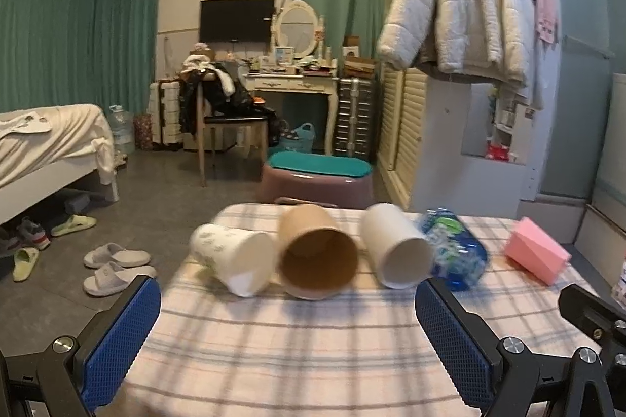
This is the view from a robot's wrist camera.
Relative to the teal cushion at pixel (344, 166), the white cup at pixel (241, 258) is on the left in the image.
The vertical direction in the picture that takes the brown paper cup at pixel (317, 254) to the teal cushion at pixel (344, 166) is up.
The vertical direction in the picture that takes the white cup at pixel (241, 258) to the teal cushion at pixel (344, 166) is up.
